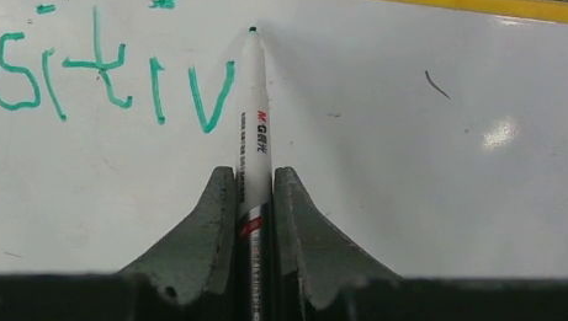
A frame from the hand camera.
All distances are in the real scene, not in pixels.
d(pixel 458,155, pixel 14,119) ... 19.5 centimeters
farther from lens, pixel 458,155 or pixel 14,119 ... pixel 14,119
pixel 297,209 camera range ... 11.2 centimeters
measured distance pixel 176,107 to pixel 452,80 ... 10.8 centimeters
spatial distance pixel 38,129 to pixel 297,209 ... 17.4 centimeters
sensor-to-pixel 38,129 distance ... 24.0 centimeters
